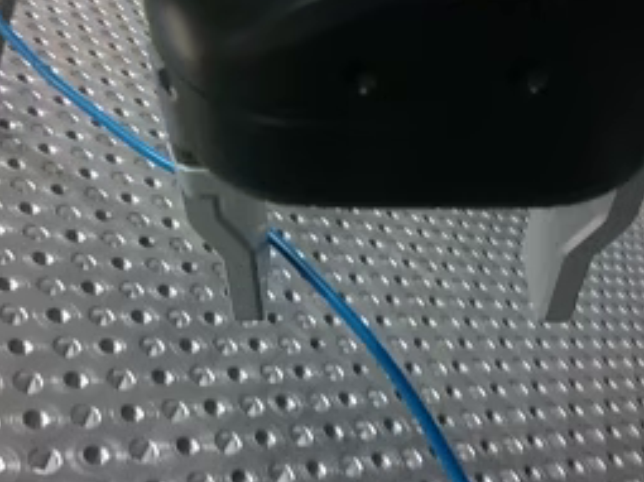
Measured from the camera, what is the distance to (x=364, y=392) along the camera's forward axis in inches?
11.61

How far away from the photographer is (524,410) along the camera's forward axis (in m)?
0.334

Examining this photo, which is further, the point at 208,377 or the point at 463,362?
the point at 463,362

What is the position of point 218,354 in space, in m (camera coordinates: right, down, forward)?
(-0.037, 0.041, 0.276)

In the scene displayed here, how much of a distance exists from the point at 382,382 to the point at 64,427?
12.8 cm

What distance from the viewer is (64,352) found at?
250 mm

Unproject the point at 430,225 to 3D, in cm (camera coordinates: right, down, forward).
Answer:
(6.2, -0.9, 43.7)

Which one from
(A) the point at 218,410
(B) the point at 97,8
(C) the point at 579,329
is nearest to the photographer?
(A) the point at 218,410

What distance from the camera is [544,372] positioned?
0.367 metres

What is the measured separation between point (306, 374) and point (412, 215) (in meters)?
0.172

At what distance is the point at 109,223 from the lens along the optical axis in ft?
1.010

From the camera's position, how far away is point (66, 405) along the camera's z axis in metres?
0.230

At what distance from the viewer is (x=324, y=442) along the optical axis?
264 mm

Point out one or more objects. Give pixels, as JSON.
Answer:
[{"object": "blue cable", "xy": [369, 346]}]

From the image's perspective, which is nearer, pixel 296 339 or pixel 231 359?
pixel 231 359

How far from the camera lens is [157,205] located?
335mm

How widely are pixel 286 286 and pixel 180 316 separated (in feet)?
0.187

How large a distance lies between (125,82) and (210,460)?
238mm
